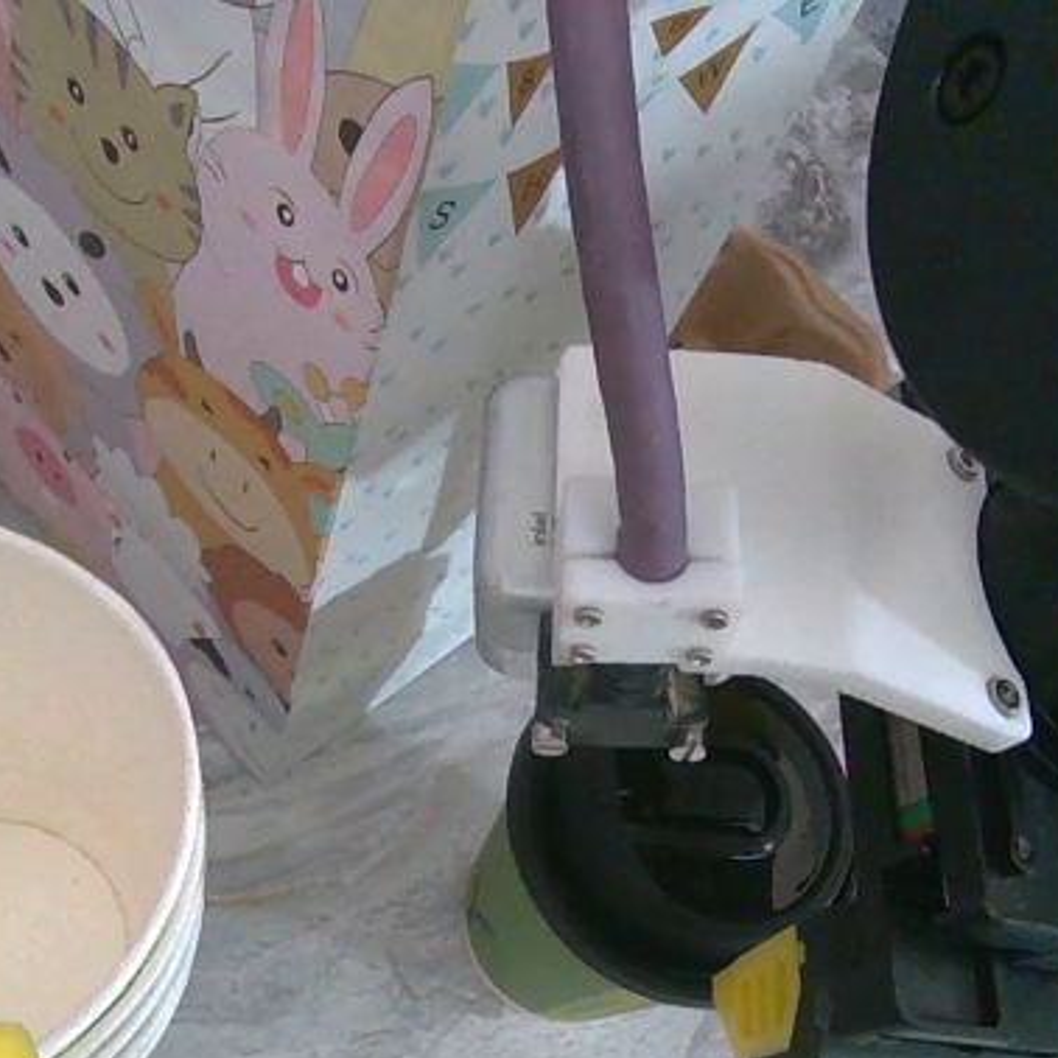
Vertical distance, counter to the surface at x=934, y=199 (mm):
290
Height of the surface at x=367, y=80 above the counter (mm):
238
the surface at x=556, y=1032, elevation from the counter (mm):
0
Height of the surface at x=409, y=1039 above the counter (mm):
0
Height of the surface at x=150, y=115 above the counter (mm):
201
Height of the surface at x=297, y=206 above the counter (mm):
211
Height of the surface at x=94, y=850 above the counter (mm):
83
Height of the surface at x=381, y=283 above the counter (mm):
211
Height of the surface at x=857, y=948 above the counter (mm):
195
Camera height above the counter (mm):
334
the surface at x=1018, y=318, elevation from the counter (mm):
292
